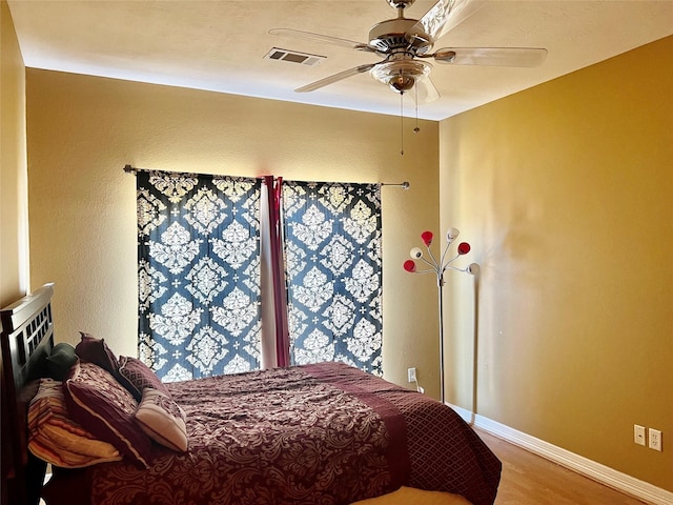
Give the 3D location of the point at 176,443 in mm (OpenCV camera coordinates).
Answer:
(-630, 750, 2127)

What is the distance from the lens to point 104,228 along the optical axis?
11.8 ft

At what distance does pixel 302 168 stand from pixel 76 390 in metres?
2.68

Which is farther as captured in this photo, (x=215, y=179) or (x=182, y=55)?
(x=215, y=179)

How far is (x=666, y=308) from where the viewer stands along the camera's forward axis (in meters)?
3.10

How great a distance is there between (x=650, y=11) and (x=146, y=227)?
3.17 m

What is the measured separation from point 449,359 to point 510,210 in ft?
4.85

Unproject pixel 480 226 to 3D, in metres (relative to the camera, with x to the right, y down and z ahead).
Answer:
(1.19, -0.21, 4.49)

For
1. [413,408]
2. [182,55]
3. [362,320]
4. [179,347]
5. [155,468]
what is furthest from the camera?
[362,320]

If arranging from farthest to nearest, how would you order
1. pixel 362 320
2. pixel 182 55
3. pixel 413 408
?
pixel 362 320 → pixel 182 55 → pixel 413 408

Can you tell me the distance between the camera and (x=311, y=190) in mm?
4289

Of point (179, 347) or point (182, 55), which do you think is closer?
point (182, 55)

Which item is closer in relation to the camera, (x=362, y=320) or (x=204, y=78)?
(x=204, y=78)

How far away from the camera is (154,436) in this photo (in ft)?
6.93

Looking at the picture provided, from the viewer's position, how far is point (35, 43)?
3.01m

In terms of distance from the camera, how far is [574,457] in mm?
3631

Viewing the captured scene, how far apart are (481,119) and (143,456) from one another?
11.8ft

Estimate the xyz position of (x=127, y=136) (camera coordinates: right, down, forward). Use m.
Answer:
(-1.42, -0.79, 3.67)

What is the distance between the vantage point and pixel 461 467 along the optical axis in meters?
2.52

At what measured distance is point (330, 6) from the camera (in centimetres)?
254

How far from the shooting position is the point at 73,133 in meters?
3.51

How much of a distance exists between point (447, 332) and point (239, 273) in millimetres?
2005

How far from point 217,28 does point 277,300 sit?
198 cm
